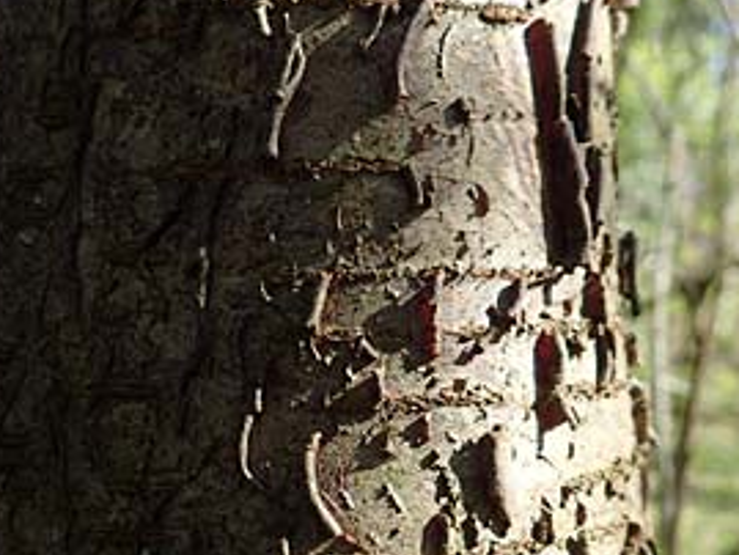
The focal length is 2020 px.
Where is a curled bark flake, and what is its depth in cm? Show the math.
Position in the image: (559, 155)
Opposite edges: (537, 20), (572, 265)
Size in the image = √((572 − 537)² + (265 − 20)²) = 247 px
Real size ≈ 6.8 cm
Distance from the camera = focal length × real size ÷ size in the image = 2020 × 6.8 ÷ 247 = 55.6 cm
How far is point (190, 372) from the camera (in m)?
0.53
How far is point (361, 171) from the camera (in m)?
0.53
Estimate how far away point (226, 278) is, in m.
0.53
